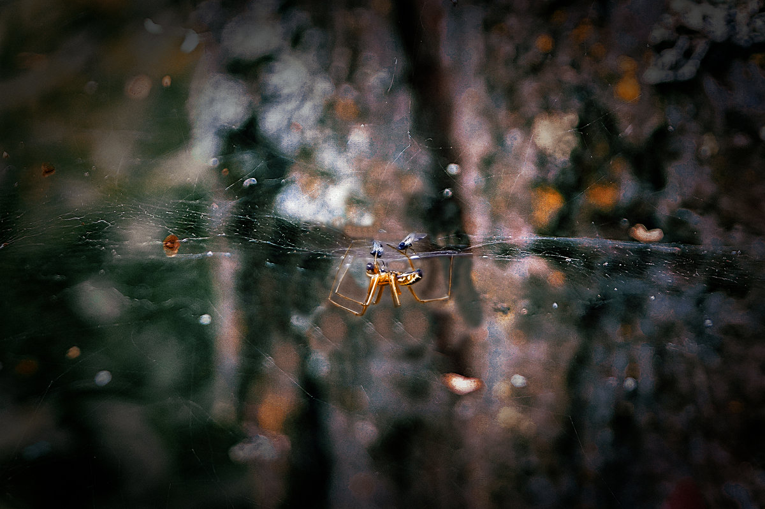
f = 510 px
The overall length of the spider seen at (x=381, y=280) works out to 0.5 inches.
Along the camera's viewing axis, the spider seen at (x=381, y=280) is 2.2 inches out.
